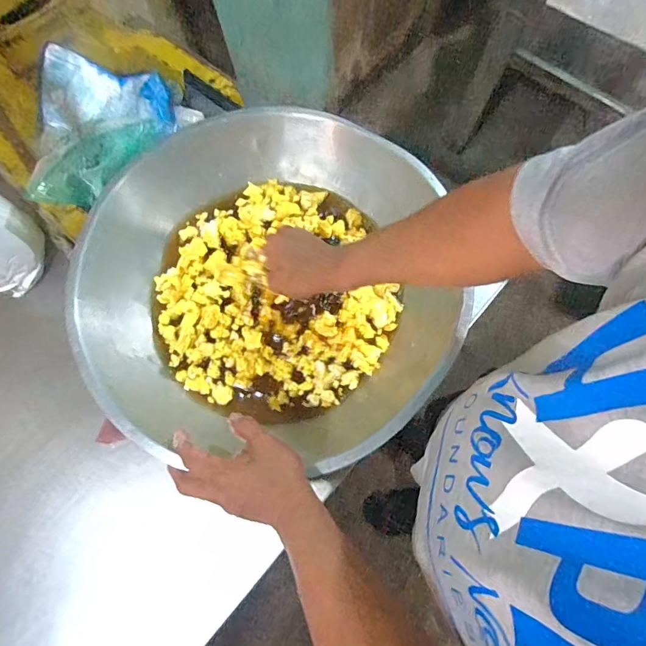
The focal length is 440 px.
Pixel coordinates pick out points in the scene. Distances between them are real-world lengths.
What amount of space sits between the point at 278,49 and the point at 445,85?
60.3 centimetres

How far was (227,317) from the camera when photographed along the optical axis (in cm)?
59.1

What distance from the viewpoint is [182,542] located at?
0.59 metres

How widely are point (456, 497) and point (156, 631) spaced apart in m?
0.47

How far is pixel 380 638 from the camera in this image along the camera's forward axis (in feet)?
1.05

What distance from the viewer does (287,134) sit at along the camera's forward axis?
62.7 cm

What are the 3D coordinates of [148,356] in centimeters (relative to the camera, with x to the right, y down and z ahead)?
(-22.5, 4.3, 56.8)

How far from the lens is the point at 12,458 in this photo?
1.903 ft

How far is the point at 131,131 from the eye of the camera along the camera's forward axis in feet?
2.07

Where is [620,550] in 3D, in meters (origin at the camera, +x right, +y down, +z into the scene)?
(0.136, 0.104, 0.202)

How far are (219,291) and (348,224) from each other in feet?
0.67

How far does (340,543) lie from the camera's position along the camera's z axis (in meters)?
0.38

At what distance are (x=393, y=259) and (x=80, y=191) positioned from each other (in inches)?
18.05

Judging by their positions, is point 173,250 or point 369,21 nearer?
point 173,250

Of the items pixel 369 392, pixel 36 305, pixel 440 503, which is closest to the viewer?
pixel 440 503

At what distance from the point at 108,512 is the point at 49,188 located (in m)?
0.44

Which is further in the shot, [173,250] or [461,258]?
[173,250]

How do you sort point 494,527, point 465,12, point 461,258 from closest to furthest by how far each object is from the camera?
point 494,527 → point 461,258 → point 465,12

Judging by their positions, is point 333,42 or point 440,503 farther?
point 333,42

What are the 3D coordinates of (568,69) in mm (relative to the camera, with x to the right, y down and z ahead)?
(703, -724, 1261)

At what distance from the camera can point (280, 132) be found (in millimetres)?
625

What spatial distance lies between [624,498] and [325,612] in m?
0.24

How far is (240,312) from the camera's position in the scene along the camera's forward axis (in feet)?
1.95
